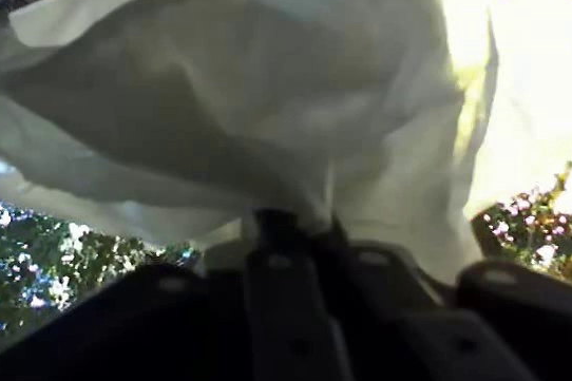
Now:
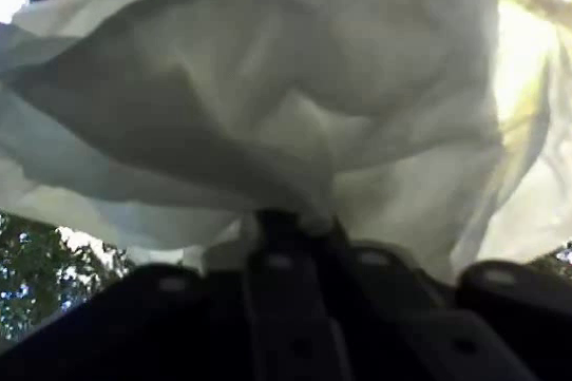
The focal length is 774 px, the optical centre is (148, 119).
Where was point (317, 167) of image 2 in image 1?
moved
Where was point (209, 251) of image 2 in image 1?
moved
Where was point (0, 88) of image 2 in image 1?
moved
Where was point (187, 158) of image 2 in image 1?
moved
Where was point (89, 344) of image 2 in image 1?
on the gripper
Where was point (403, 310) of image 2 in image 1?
on the gripper
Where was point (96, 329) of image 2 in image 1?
on the gripper
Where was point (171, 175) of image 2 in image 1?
moved
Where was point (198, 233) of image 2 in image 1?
moved
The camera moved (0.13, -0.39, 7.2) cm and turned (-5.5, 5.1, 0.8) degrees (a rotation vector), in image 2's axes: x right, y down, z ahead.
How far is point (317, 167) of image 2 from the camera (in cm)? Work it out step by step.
Match in image 1: it moved, so can't triangulate
Estimated depth ≈ 13.6 cm
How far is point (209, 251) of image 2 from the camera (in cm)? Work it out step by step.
Match in image 1: it moved, so can't triangulate
Estimated depth ≈ 14.8 cm
